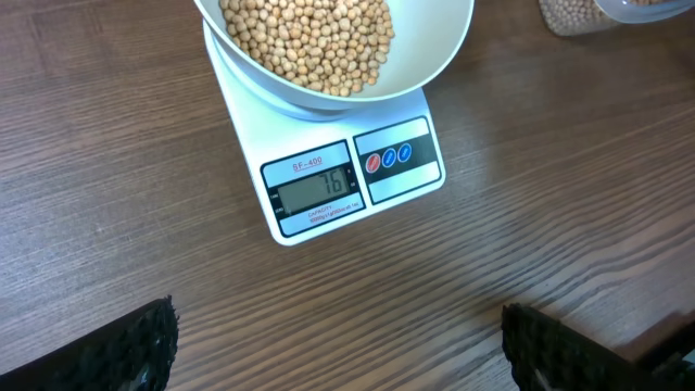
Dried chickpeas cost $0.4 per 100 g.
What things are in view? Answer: A bowl of round beige legumes on a white digital scale, a clear container with more of them, and black gripper fingers are in view.
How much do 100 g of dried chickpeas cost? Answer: They cost $0.4 per 100 g.
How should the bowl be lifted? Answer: Grip it firmly and keep it level so the contents don't spill.
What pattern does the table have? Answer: The table has a brown wood-grain pattern with darker streaks.
Give the 3D distance separating the surface at (430, 281) and the display at (316, 192). Roughly is fine. Answer: 5 inches
Is the display at (316, 192) at less than 4.8 inches from the camera? Answer yes or no. Answer: No
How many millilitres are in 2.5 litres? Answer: 2500 millilitres
